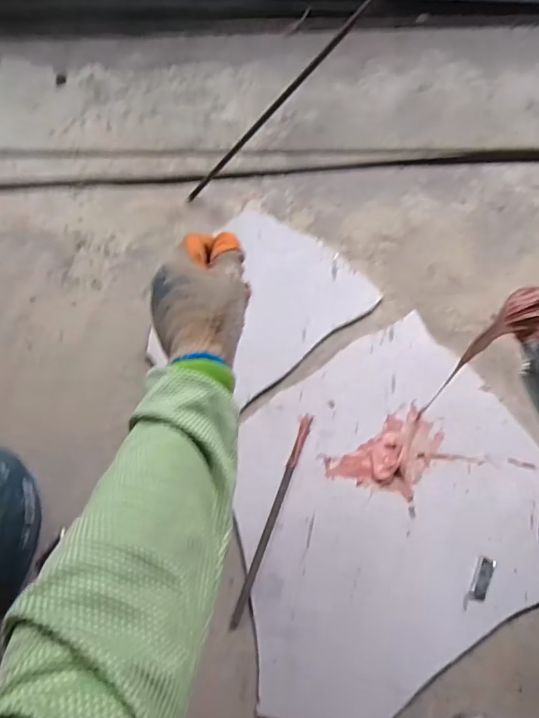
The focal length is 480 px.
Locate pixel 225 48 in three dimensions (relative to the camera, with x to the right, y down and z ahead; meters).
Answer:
(-0.091, -0.643, 0.991)

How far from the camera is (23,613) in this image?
233mm

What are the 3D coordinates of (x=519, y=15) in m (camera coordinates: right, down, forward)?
(0.528, -0.727, 1.013)

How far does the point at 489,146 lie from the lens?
87.1cm

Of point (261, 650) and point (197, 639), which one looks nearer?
point (197, 639)

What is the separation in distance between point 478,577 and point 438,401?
22.8 centimetres

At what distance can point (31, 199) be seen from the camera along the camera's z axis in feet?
2.780

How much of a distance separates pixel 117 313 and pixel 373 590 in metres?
0.548

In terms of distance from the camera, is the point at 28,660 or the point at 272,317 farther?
the point at 272,317

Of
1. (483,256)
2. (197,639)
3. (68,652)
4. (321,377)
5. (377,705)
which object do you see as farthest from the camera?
(483,256)

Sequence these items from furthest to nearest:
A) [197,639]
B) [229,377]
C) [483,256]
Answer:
[483,256], [229,377], [197,639]

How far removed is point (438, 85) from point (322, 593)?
0.928m

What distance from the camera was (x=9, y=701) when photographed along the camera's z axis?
0.684 feet

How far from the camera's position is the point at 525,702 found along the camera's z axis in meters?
0.560

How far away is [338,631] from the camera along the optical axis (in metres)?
0.588

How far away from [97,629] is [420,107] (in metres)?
0.976

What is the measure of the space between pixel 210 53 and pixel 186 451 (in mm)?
960

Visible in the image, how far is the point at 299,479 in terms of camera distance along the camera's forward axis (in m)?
0.648

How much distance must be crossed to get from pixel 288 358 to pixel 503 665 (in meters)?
0.470

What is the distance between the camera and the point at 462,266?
78.1 cm

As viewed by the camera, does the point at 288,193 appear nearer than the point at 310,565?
No

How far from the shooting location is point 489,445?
664 mm

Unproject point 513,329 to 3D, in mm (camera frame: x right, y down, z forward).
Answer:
(182, -22, 357)
